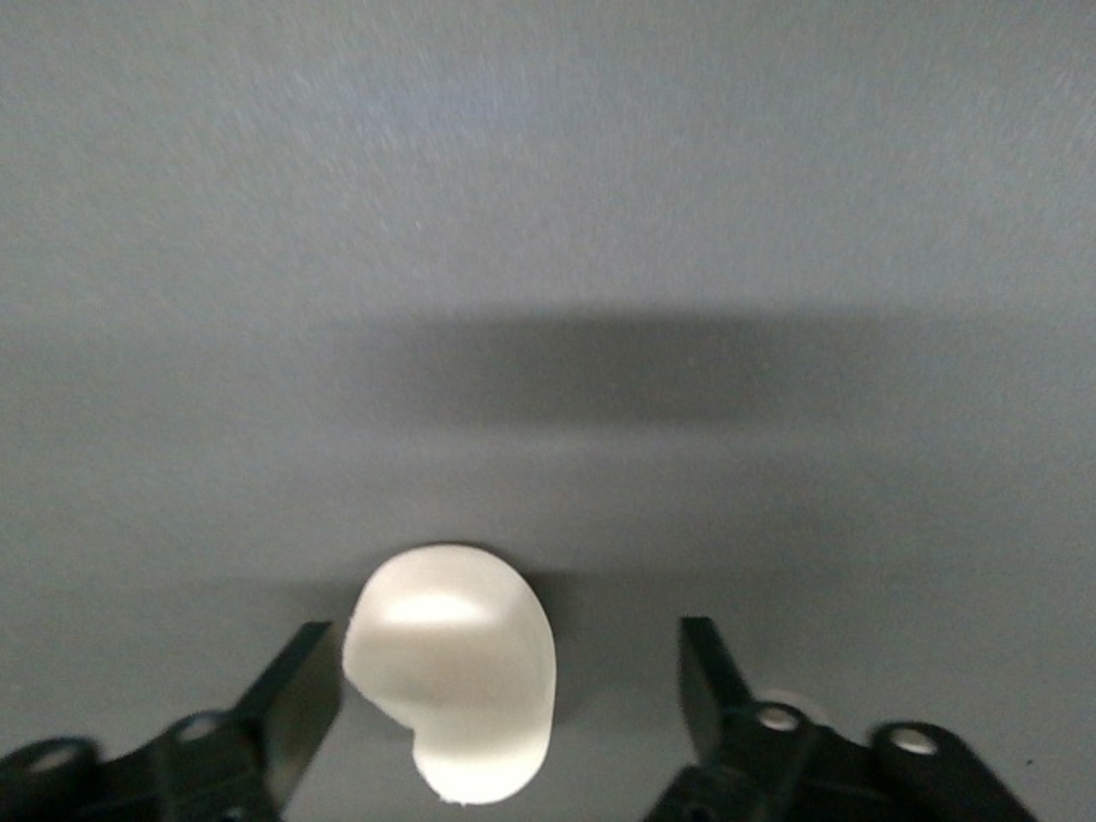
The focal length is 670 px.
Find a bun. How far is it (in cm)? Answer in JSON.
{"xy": [454, 670], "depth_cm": 15.4}
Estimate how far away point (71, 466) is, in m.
0.16
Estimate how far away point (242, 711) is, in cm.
11.7
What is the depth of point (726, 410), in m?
0.16
